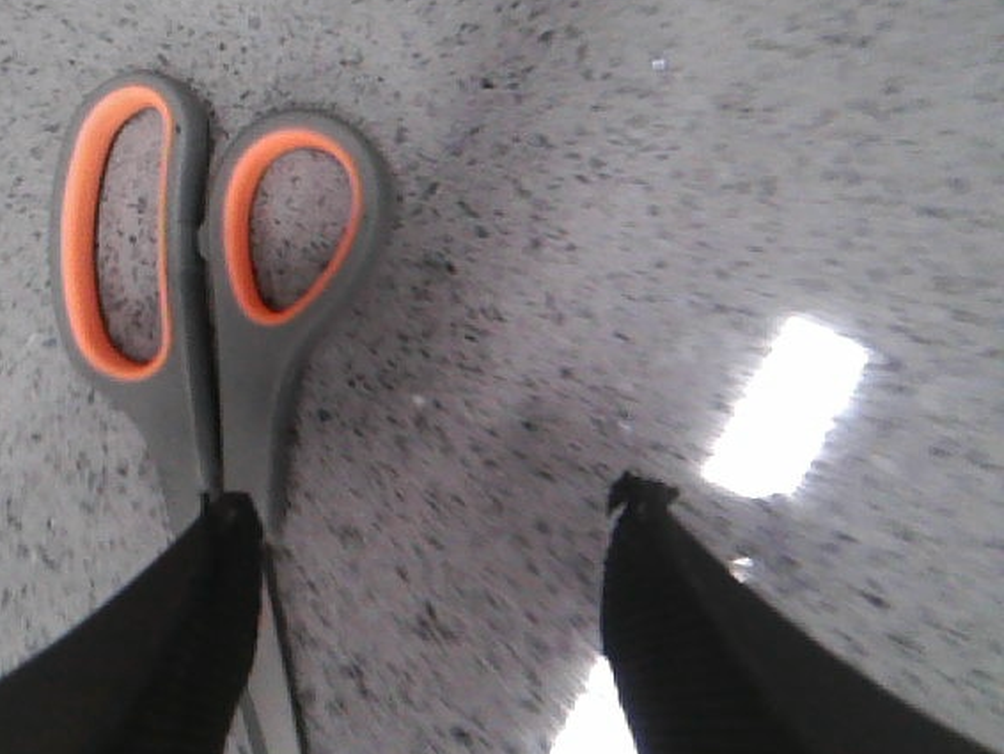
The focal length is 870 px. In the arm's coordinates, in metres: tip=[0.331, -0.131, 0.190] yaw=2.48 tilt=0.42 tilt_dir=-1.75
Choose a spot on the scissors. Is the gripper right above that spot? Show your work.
Scissors: at (210, 403)
Where the gripper would land: (495, 468)
Offset right in the image ~ -0.063 m
Offset up in the image ~ 0.011 m
Image right, in the arm's axes = (cos(yaw), sin(yaw)) = (cos(2.48), sin(2.48)) = (-0.789, 0.614)
Image up, in the arm's axes = (-sin(yaw), cos(yaw)) = (-0.614, -0.789)
Move = offset right * image right + offset up * image up = -0.063 * (-0.789, 0.614) + 0.011 * (-0.614, -0.789) = (0.043, -0.047) m
Target = tip + move = (0.331, -0.131) + (0.043, -0.047) = (0.374, -0.178) m
Distance to move = sqrt(0.043**2 + (-0.047)**2) = 0.064 m
Lined up (within 0.02 m)? 0.064 >= 0.02, so no
